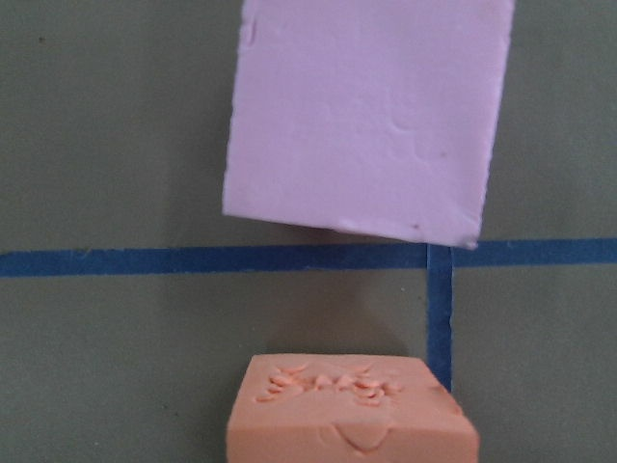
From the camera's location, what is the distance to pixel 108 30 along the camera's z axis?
0.158m

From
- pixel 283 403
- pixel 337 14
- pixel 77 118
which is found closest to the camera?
pixel 337 14

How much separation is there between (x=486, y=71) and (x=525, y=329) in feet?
0.354

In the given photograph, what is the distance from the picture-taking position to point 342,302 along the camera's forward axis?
0.168m

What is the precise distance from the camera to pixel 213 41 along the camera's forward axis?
15.9 cm

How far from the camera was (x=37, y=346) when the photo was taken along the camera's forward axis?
0.550 ft

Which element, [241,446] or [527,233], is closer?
[241,446]

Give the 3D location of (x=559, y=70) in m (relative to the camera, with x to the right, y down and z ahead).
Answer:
(0.091, -0.059, 0.162)

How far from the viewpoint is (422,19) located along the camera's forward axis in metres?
0.103

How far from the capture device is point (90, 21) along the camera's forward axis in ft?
0.517

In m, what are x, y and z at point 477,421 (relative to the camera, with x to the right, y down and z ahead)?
(0.066, 0.073, 0.174)

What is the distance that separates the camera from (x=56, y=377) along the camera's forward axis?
0.169m

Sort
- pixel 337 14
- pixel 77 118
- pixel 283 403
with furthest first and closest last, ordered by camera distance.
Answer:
pixel 77 118
pixel 283 403
pixel 337 14

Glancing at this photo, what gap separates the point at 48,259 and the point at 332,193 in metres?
0.119

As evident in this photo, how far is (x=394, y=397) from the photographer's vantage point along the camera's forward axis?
127mm

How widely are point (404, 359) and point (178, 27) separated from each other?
14.2 cm

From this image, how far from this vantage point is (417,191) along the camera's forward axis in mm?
106

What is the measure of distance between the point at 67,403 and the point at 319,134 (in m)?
0.144

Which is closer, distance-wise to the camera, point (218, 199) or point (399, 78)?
point (399, 78)

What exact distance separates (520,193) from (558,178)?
15 millimetres

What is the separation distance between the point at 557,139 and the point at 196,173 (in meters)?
0.133

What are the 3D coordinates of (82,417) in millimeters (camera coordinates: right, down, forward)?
(-86, 70, 170)

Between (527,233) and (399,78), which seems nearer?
(399,78)
